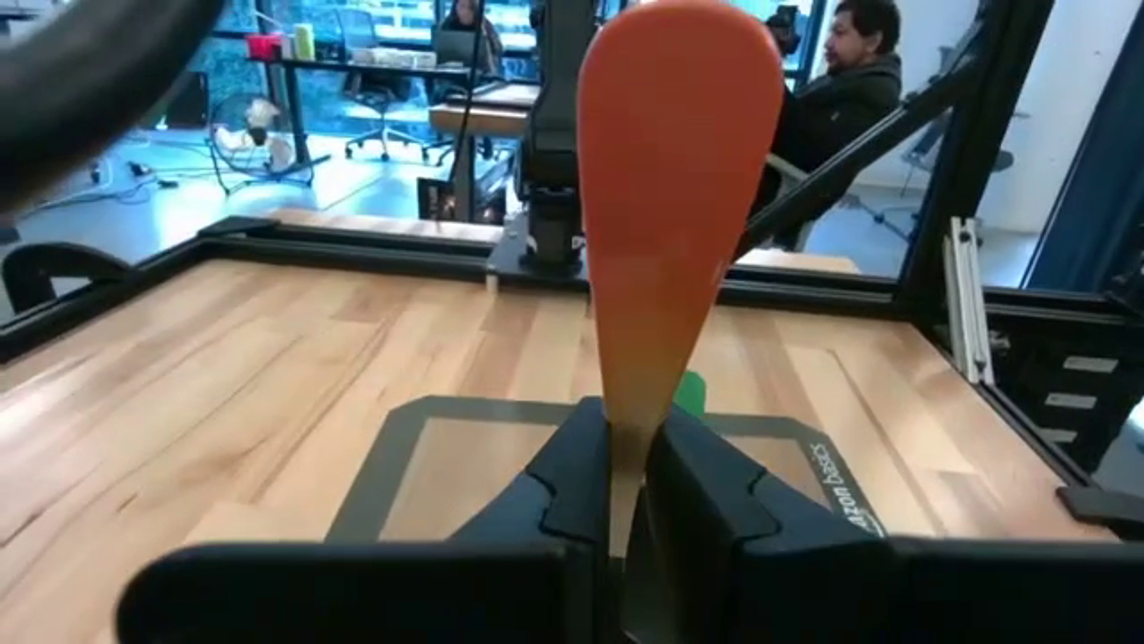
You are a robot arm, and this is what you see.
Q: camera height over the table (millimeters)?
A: 242
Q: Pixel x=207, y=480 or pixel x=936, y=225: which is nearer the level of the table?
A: pixel x=207, y=480
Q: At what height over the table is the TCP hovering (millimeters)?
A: 174
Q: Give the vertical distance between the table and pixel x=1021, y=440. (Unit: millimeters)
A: 0
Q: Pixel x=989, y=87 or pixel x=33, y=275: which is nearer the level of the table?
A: pixel x=33, y=275
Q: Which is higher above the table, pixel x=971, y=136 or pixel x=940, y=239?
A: pixel x=971, y=136
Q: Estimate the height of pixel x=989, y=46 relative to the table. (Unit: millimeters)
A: 246
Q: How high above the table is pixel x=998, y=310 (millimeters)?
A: 21
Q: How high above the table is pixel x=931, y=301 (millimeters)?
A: 25
